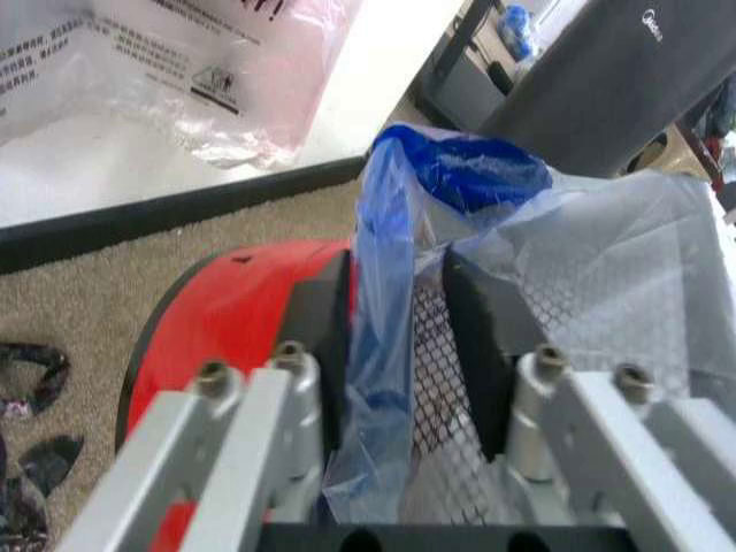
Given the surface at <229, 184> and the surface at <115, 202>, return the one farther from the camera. The surface at <229, 184>, I'd say.
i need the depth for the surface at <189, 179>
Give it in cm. 45.5 centimetres.
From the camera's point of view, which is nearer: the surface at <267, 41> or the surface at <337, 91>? It looks like the surface at <267, 41> is nearer.
